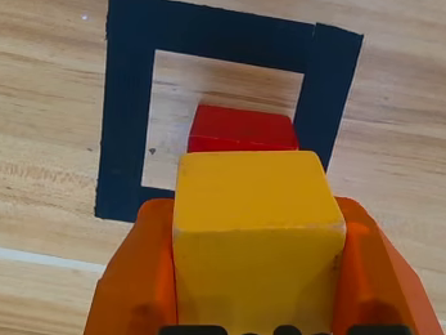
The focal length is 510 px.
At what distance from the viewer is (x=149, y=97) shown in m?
0.22

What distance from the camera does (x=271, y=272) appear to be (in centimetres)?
12.1

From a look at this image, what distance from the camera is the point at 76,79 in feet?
0.71

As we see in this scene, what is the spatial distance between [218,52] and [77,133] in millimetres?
72

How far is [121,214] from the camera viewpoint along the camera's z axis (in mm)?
239

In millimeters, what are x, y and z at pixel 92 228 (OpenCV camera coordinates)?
(-62, 30, 243)

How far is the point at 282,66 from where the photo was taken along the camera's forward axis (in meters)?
0.21

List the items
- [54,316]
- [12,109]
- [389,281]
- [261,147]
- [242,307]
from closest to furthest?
[389,281] → [242,307] → [261,147] → [12,109] → [54,316]

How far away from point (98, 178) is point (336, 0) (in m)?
0.13

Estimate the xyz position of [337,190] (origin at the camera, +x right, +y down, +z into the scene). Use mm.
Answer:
(52, 10, 229)

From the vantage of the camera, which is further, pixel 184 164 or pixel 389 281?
pixel 184 164

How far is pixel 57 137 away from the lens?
8.89 inches

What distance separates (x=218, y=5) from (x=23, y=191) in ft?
0.41

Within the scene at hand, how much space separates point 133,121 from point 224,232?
0.12 metres

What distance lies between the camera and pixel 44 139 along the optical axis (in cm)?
22.7

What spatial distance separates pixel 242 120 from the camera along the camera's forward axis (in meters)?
0.20

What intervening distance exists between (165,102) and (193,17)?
0.122ft

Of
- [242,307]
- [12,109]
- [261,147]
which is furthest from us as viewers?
[12,109]

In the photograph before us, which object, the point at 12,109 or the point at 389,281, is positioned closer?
the point at 389,281

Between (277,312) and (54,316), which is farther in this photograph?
(54,316)

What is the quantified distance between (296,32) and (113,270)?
0.430ft

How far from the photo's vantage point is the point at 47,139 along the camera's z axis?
226mm

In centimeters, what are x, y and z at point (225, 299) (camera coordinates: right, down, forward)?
(0.1, 3.3, 12.4)
